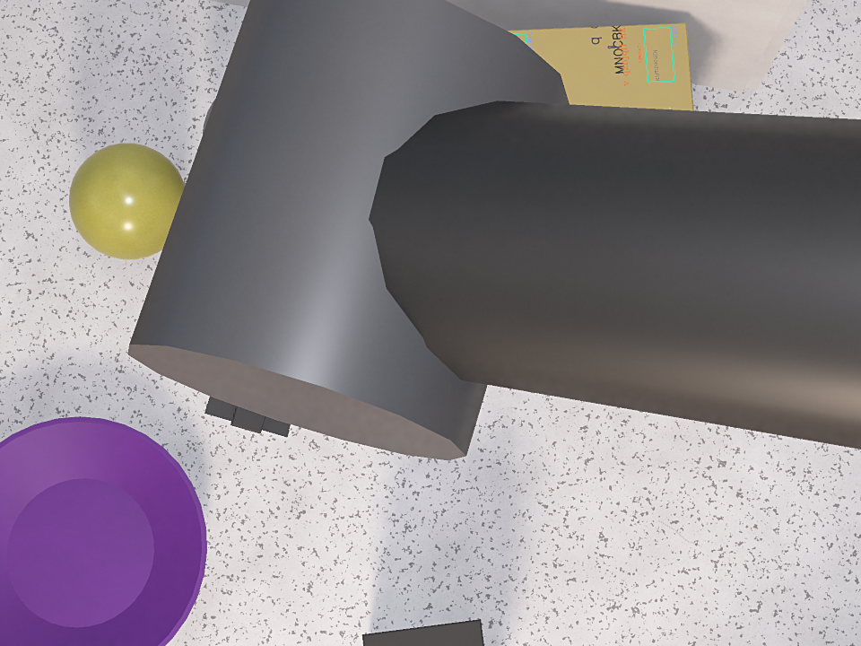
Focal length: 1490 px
(1) what is distance of the plate at (95, 536) to the camera
(in inches) Number only.
Solution: 33.1
(2) what is distance of the ball at (126, 200) to the camera
(in inches) Number only.
Solution: 32.2
(3) what is distance of the surface at (225, 272) to the camera
(in inches) Number only.
Solution: 16.5
(4) what is distance of the surface at (78, 432) to the camera
(in inches) Number only.
Solution: 33.0
